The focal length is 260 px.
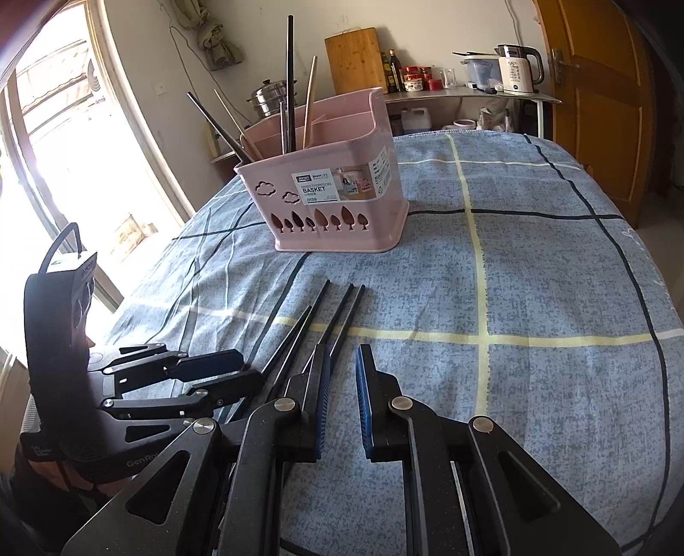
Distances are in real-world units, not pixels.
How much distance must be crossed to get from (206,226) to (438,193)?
395 mm

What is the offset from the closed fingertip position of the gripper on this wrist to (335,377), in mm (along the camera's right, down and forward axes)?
(-4, 24, 39)

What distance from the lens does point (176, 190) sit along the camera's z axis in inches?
46.70

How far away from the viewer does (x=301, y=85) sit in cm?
128.6

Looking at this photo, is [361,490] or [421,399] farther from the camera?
[421,399]

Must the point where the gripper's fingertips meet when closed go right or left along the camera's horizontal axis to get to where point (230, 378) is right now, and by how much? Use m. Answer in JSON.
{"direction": "left", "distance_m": 0.073}

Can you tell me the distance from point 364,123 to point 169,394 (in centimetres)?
30.3

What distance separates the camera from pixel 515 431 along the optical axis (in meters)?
0.106

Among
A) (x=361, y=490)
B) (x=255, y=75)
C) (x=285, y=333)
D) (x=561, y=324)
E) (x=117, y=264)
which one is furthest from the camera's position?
(x=117, y=264)

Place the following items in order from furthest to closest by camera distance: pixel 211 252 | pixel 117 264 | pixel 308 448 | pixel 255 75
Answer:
pixel 117 264, pixel 255 75, pixel 211 252, pixel 308 448

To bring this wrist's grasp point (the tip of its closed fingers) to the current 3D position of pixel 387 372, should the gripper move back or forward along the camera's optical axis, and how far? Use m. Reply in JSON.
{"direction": "forward", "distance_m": 0.030}

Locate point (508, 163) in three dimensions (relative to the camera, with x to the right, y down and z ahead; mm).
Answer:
(255, -187, 307)

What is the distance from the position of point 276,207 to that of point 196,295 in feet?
0.473

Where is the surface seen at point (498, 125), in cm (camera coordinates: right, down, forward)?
(86.1, -87.9, 103.7)

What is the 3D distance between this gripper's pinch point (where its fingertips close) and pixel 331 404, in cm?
4.7

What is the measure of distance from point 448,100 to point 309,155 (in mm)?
1477

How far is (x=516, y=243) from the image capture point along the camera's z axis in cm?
19.7

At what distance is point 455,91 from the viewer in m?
0.892

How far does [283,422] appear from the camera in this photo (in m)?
0.071

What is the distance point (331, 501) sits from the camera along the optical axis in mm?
111

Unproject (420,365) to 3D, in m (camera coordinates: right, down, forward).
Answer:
(0.050, 0.049, 0.156)

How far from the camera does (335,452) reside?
0.133 m

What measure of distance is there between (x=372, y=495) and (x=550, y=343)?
14.5cm

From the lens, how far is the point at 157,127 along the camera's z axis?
0.935 metres

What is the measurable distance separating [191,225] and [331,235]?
14.69 inches

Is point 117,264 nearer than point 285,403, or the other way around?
point 285,403

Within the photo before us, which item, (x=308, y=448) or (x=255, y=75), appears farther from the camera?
(x=255, y=75)
